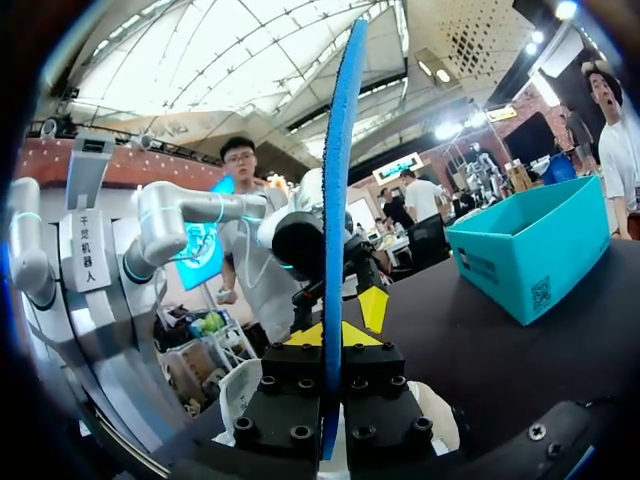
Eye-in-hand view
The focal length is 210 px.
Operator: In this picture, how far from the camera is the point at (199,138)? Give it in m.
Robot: Close to 3.858 meters.
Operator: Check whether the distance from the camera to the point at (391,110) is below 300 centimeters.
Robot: no
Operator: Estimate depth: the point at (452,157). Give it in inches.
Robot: It's roughly 222.1 inches from the lens.
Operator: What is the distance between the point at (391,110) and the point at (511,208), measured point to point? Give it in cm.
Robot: That's roughly 705.4 centimeters.
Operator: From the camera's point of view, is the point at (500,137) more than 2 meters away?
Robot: yes
